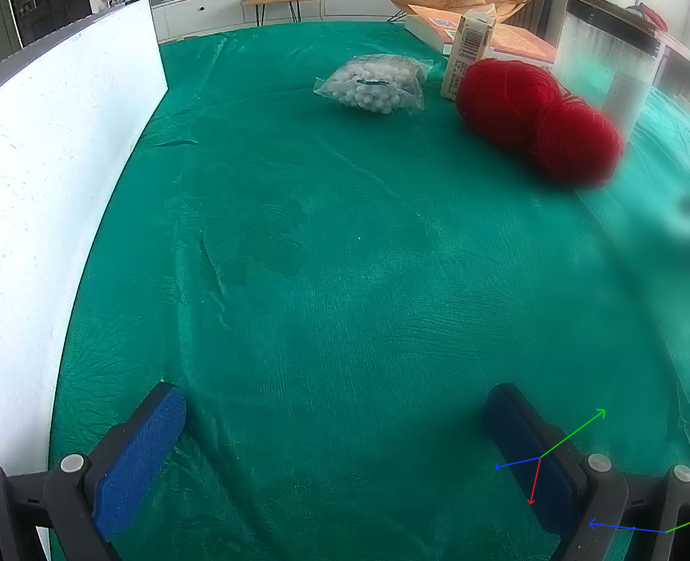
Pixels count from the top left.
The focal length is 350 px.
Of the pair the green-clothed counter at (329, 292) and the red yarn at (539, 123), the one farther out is the red yarn.
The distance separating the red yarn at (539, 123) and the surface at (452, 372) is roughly 5.8 inches.
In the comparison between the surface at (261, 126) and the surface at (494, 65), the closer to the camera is the surface at (494, 65).
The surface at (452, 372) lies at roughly 4.6 inches from the camera.
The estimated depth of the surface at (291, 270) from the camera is 5.6 inches.
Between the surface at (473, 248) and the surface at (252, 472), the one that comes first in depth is the surface at (252, 472).
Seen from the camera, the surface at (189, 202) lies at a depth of 6.5 inches.
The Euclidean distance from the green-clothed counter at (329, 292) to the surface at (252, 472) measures 2.8 inches.
